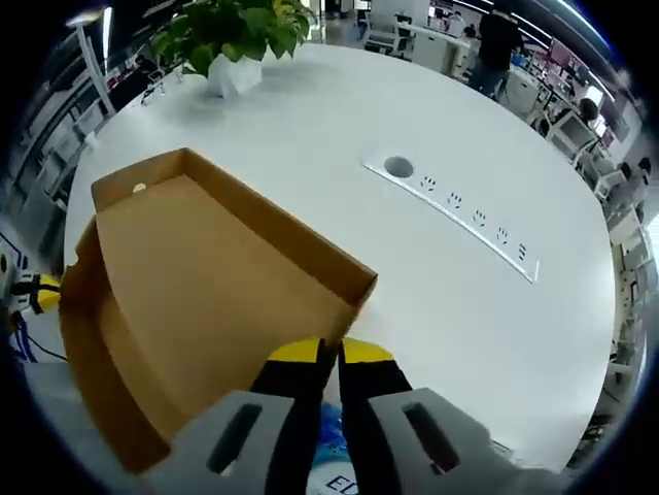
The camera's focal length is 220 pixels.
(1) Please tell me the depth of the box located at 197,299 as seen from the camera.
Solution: 150 millimeters
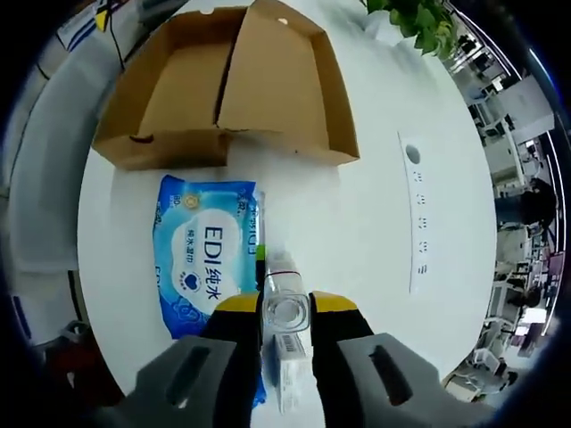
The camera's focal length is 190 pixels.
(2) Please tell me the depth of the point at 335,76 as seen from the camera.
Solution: 227 millimeters
